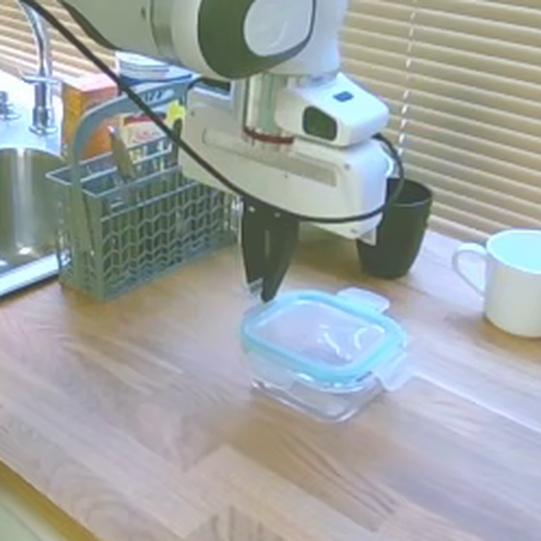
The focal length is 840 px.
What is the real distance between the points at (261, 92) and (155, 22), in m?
0.114
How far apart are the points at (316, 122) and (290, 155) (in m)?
0.055
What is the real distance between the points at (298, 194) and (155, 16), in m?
0.199
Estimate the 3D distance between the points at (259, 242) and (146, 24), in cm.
24.1
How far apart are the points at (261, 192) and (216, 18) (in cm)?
20.6
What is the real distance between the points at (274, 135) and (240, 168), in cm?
5.9
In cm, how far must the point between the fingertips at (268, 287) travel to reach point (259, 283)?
1.4
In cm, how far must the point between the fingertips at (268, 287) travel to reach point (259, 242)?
5.2
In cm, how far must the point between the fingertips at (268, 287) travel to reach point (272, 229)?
7.0
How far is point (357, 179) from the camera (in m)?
0.654
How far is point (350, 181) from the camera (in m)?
0.658
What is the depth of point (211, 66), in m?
0.578
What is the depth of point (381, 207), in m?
0.687
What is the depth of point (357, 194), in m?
0.660
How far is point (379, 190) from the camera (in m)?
0.676
